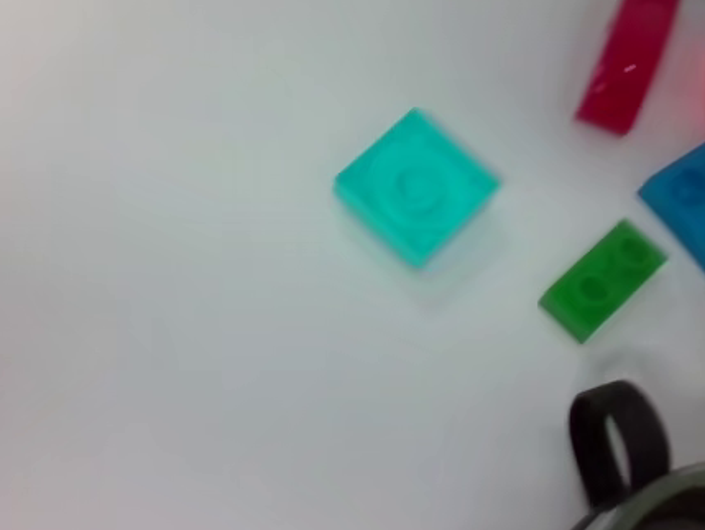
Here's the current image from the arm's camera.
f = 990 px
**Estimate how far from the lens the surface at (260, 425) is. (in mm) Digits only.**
247

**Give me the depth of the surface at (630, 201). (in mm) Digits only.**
277

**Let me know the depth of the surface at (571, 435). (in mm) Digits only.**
253

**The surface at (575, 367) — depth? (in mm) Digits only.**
259

